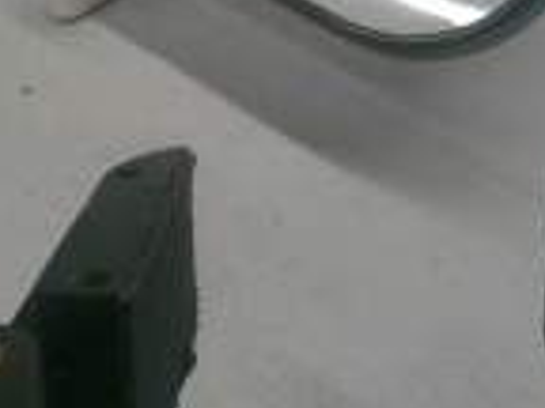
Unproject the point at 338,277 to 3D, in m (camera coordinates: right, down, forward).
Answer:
(0.013, 0.015, 0.166)

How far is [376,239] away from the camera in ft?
0.56

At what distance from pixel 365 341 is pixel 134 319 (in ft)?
0.29

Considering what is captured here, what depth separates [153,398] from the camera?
3.20 inches

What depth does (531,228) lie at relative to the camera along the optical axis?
0.17 metres

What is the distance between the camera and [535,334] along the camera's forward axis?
0.516ft

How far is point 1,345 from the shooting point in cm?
7.0

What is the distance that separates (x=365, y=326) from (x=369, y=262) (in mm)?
15

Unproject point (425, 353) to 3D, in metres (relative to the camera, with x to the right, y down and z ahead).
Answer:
(0.029, 0.028, 0.155)

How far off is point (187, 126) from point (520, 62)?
3.32 inches

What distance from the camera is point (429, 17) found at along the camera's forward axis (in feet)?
0.51

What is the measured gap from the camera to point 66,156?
18.8 cm

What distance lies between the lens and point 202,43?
8.27 inches

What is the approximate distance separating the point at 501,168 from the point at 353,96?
3.9cm

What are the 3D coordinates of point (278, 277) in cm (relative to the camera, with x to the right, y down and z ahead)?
(0.1, 1.5, 16.6)

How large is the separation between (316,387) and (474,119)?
0.08m

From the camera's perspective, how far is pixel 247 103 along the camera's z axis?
0.20 m
